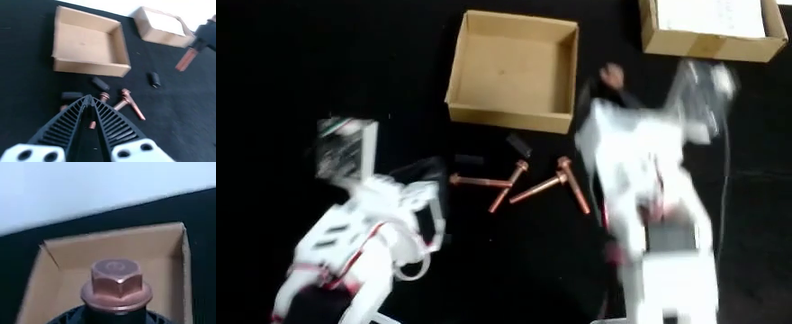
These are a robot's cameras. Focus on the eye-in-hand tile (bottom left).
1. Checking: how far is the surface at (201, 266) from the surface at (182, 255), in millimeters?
23
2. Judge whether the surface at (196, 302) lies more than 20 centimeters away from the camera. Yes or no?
Yes.
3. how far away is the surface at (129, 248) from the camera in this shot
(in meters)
0.388
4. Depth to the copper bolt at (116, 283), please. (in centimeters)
10.9
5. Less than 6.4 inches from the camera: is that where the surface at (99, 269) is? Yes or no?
Yes.
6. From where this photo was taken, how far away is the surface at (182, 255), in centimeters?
37.3
